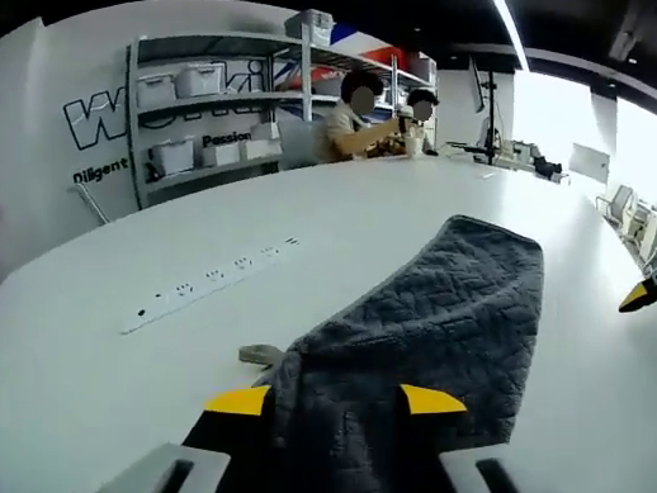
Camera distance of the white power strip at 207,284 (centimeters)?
29 cm
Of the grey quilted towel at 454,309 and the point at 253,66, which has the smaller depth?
the grey quilted towel at 454,309
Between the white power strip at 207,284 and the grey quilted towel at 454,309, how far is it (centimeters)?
26 cm
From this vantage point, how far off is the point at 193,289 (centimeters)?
28 cm
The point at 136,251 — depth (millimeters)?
391 mm
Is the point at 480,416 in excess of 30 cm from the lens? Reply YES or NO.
NO
